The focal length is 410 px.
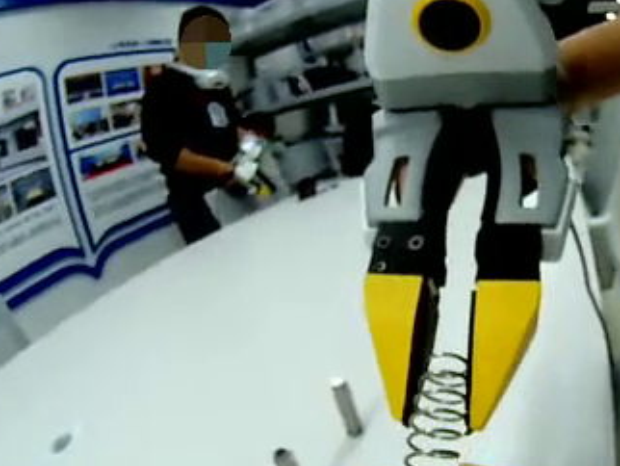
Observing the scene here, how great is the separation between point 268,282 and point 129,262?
6.123 ft

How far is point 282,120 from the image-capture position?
10.918 ft

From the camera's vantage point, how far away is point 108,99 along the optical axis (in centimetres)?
221.9

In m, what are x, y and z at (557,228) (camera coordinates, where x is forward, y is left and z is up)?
(0.117, -0.081, 0.003)

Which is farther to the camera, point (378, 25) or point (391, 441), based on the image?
point (391, 441)

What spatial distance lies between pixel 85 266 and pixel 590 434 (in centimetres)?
240.3

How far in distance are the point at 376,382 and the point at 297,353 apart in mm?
132

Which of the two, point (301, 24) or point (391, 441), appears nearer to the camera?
point (391, 441)

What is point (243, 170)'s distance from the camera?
5.014 ft

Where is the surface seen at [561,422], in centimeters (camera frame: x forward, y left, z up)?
(25.9, -19.9, -15.4)

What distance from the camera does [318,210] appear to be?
52.21 inches

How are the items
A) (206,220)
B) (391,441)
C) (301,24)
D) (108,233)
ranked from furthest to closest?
(301,24), (108,233), (206,220), (391,441)

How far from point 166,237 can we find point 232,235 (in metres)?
1.418

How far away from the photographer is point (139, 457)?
1.223ft

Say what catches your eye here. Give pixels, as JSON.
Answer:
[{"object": "spring", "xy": [434, 428]}]

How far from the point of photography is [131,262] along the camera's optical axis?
235.4cm

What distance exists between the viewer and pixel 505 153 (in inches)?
5.52

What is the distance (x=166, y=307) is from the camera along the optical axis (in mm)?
818
